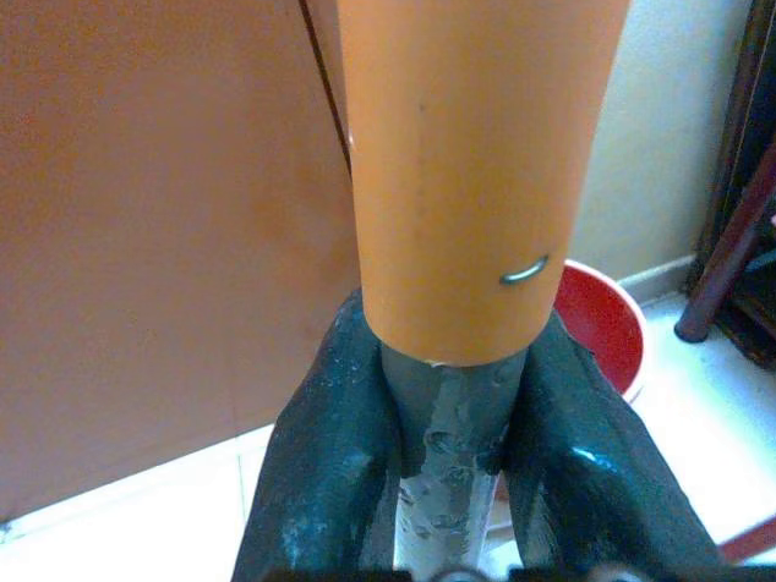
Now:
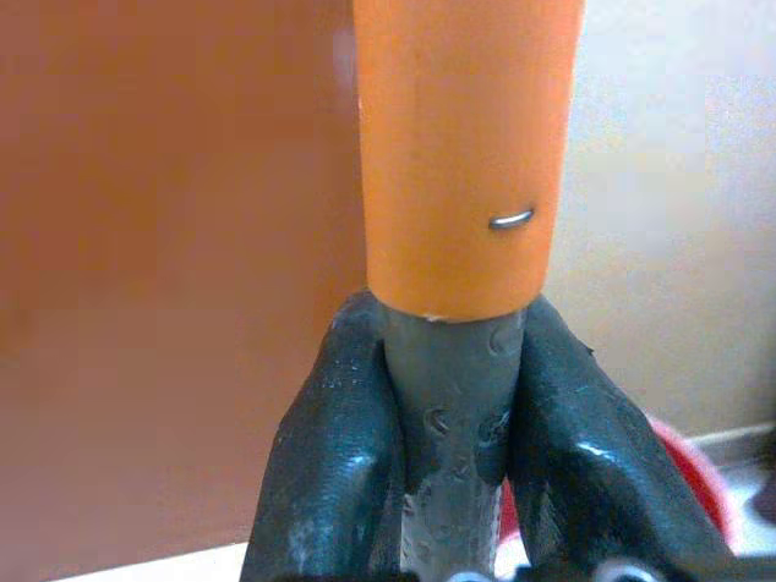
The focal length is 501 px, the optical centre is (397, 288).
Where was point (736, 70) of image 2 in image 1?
out of view
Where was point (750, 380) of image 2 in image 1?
[671, 218]
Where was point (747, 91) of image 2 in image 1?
out of view
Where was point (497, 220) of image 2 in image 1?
moved
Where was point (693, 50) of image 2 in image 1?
out of view
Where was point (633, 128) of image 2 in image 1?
out of view
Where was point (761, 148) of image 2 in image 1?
out of view
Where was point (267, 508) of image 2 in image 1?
on the gripper
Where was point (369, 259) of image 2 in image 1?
moved
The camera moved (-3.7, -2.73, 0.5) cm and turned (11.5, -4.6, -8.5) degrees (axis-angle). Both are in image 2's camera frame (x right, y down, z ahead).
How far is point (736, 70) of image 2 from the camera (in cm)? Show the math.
Match in image 1: out of view, so can't triangulate
Estimated depth ≈ 47.0 cm
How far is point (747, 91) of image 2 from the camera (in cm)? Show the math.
Match in image 1: out of view, so can't triangulate
Estimated depth ≈ 48.4 cm
